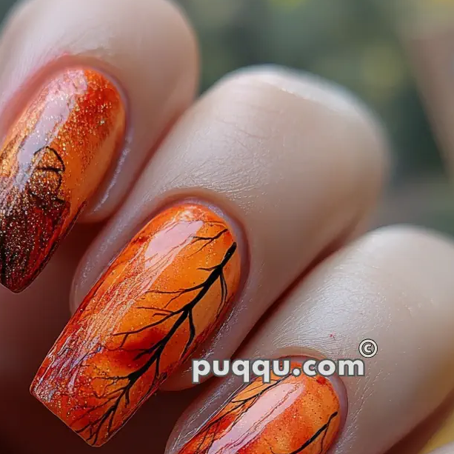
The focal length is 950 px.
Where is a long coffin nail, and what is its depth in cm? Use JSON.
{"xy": [140, 321], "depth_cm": 8.5}
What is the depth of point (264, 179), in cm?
9.2
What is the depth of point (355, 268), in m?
0.092
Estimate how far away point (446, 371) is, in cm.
9.2
